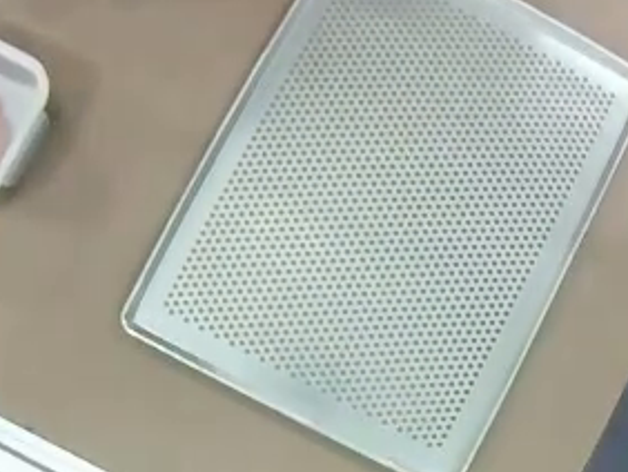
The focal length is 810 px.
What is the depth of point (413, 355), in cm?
65.4
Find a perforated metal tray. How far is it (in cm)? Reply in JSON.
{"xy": [393, 190], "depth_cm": 65.1}
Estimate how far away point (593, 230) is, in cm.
66.2
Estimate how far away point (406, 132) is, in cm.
65.0
